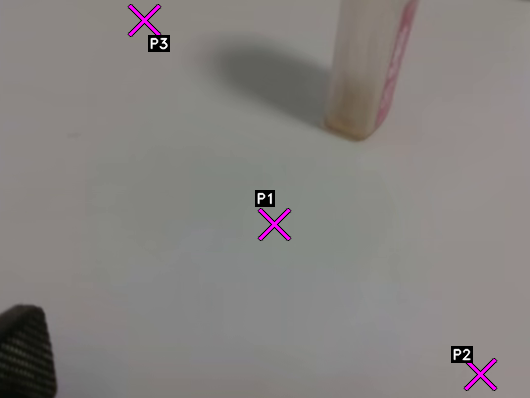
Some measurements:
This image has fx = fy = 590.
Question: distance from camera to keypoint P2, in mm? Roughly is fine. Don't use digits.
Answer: two hundred eighty-five millimetres

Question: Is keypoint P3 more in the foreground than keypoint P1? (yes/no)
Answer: no

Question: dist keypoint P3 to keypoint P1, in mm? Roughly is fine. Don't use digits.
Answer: two hundred twelve millimetres

